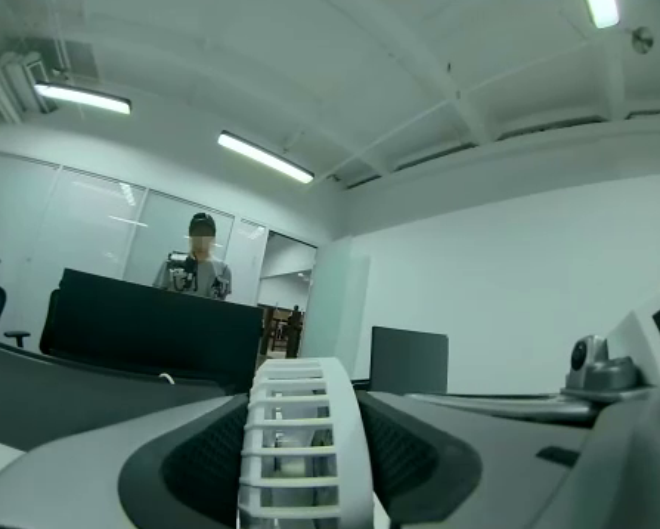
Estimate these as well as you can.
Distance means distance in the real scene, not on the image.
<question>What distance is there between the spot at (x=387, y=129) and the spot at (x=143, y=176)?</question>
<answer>304.7 cm.</answer>
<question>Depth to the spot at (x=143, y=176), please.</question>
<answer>204.7 cm.</answer>
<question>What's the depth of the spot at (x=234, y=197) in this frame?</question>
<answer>276.3 cm.</answer>
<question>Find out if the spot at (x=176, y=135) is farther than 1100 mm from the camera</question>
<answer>Yes.</answer>
